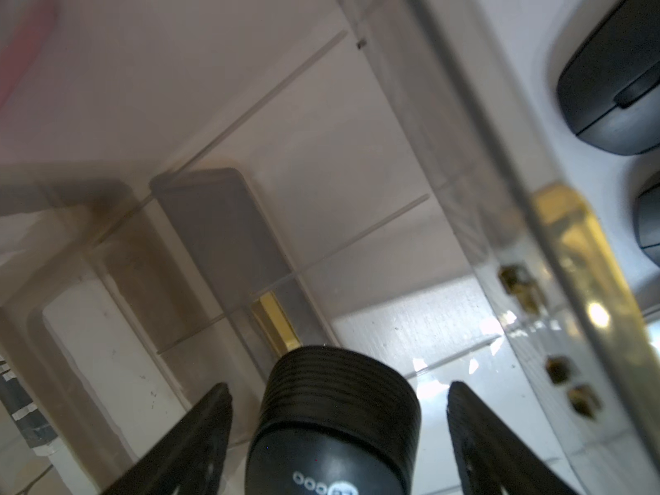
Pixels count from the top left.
is the spot at (182, 452) behind the spot at (630, 269) depth-wise
no
is the spot at (578, 190) behind the spot at (29, 127) depth-wise
no
What's the 3D distance the spot at (630, 269) to the spot at (488, 299)? [centimetres] Leave out the unit.
6.8
